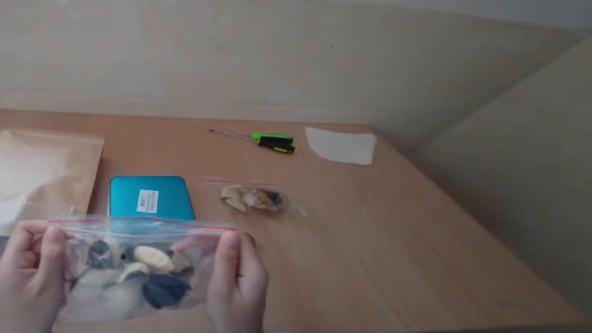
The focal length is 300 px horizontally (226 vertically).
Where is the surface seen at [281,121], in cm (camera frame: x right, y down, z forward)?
(-2.7, -14.5, 79.1)

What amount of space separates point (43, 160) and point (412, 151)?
0.98m

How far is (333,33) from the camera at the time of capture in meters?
0.62

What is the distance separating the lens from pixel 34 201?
33.2 centimetres

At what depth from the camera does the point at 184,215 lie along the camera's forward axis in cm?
46.4

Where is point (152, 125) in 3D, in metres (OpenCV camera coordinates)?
(-0.290, -0.110, 0.606)

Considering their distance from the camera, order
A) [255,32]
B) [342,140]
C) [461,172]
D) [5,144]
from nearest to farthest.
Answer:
[5,144], [255,32], [342,140], [461,172]

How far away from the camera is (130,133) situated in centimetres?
55.7

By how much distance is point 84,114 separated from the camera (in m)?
0.55

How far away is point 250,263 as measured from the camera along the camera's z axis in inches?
10.92

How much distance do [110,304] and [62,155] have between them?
1.008 feet

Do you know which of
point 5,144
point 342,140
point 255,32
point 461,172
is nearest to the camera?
point 5,144

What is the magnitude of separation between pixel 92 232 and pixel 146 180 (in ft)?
0.84

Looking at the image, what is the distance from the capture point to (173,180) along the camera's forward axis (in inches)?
19.47

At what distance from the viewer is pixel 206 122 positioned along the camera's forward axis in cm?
68.9

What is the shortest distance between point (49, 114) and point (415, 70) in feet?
2.62

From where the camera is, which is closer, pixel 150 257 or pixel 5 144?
pixel 150 257

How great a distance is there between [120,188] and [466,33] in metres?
0.75

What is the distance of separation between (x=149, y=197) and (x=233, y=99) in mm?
356

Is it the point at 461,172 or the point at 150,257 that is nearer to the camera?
the point at 150,257

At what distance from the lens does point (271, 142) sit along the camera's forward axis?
2.351ft

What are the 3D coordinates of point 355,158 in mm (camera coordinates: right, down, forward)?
(119, -28, 795)
